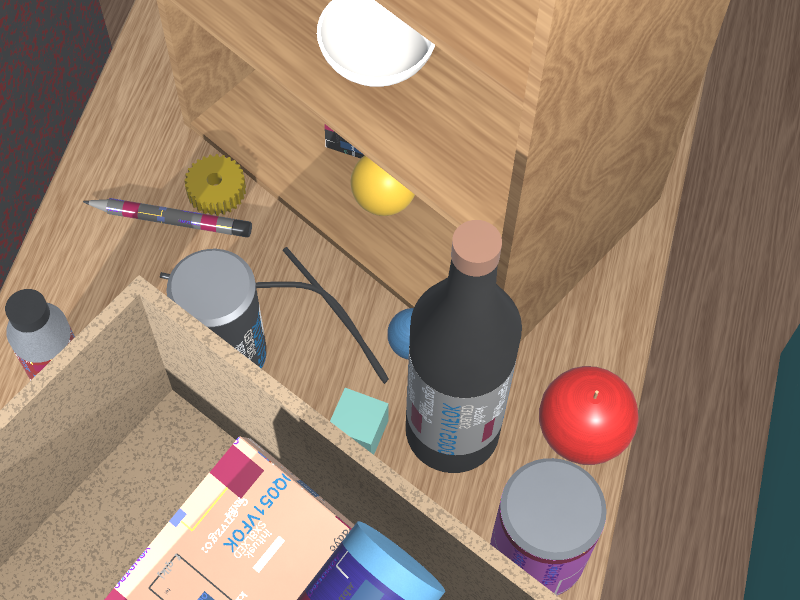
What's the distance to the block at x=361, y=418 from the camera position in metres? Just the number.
1.04

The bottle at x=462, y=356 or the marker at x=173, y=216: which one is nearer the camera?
bottle

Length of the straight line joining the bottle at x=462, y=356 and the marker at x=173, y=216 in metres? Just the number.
0.37

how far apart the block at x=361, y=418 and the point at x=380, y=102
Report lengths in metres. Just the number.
0.24

